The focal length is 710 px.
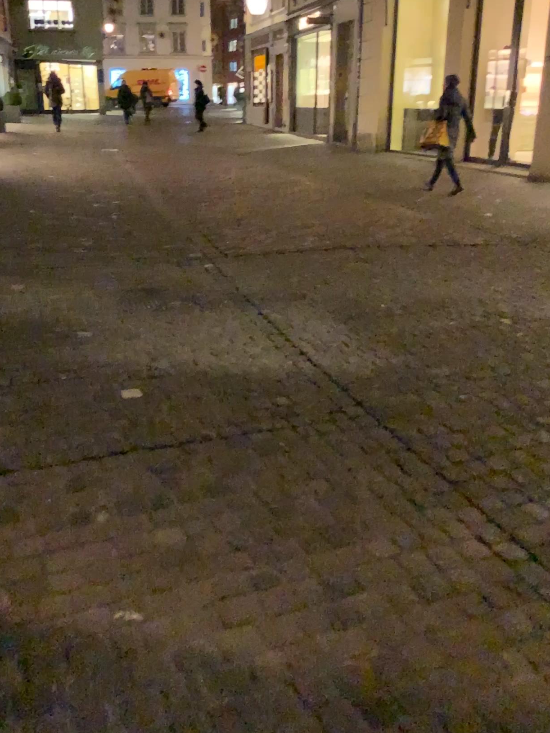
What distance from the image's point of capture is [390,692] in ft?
5.43

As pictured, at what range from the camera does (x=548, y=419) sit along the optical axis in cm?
302

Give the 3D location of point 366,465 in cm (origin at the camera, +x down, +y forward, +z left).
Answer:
(37, 266, -34)

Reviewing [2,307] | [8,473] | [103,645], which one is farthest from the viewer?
[2,307]

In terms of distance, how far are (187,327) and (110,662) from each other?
2551 mm

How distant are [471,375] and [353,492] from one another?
1.26 meters

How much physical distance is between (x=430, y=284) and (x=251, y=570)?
3310 mm

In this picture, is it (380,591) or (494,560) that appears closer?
(380,591)

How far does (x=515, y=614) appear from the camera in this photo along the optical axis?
1918 millimetres

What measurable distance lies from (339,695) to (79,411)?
1.77m

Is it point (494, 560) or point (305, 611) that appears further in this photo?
point (494, 560)

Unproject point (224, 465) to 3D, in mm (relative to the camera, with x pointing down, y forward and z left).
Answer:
(366, 2639, 185)

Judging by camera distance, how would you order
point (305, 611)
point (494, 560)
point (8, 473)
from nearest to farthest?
point (305, 611), point (494, 560), point (8, 473)

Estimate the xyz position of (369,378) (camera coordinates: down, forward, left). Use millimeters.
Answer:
(57, 3428, -454)

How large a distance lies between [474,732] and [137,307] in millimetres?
3339

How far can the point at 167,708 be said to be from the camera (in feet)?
5.22

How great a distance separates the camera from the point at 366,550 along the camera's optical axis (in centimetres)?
217

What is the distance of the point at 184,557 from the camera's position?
6.90 ft

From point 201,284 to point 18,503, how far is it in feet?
9.12

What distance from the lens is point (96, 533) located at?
220 centimetres

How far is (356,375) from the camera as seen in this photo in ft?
11.4

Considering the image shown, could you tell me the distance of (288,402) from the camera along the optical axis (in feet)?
10.4

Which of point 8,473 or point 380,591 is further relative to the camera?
point 8,473
